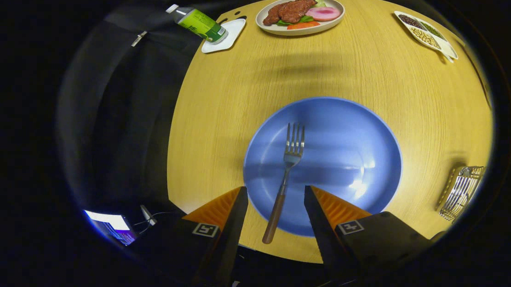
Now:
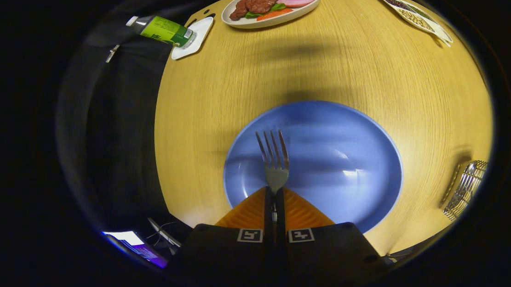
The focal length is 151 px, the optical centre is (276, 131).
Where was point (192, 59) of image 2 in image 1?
[222, 55]
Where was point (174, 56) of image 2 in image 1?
[204, 50]
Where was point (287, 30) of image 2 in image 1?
[313, 41]
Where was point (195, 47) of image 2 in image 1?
[226, 45]
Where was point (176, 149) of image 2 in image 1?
[194, 134]
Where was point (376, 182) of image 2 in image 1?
[375, 178]
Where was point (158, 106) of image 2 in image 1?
[181, 95]
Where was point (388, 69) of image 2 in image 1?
[394, 80]
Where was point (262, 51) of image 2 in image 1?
[290, 56]
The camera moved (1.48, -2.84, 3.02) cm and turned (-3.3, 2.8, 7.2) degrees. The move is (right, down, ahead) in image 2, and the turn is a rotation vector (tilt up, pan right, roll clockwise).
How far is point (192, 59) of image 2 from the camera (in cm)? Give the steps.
Same point in image 1: (222, 55)
Lens distortion: too large to triangulate
Depth by eye: about 27.3 cm
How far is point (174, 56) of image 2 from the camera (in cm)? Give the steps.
Same point in image 1: (204, 50)
Lens distortion: too large to triangulate
Depth by eye: about 29.7 cm
